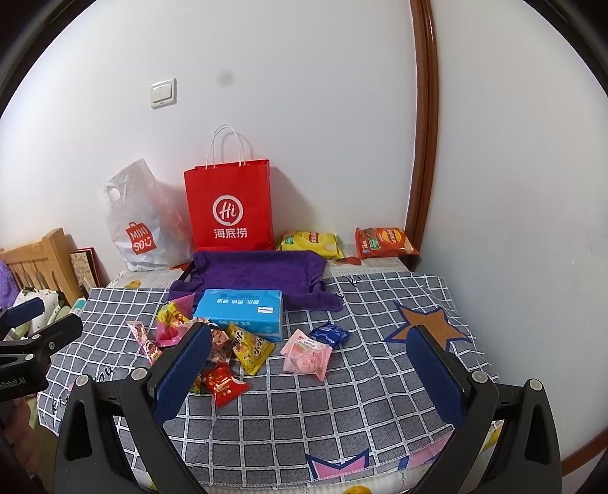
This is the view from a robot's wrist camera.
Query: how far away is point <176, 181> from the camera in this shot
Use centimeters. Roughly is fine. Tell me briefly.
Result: It's 61 cm away.
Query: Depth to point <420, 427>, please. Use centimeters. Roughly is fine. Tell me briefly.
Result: Approximately 24 cm.
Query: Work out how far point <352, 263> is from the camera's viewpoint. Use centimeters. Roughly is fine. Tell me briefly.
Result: About 66 cm from the camera.
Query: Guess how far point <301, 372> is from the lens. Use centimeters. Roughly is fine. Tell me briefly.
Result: I'd estimate 33 cm.
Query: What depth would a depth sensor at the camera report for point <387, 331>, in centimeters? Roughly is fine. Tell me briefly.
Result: Its depth is about 41 cm.
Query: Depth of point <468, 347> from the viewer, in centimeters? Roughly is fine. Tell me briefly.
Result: 35 cm or so.
